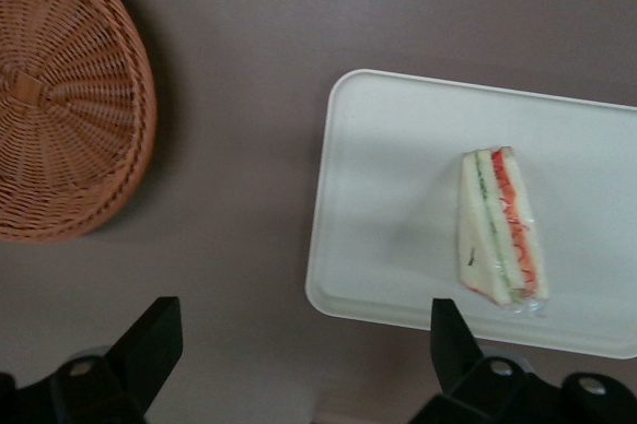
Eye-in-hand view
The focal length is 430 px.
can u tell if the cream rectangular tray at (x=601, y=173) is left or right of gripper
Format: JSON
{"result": "right"}

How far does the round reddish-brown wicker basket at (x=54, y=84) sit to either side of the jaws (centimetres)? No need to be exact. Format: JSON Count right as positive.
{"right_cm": -27}

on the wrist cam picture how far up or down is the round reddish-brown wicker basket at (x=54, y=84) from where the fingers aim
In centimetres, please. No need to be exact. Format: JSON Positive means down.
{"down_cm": -9}

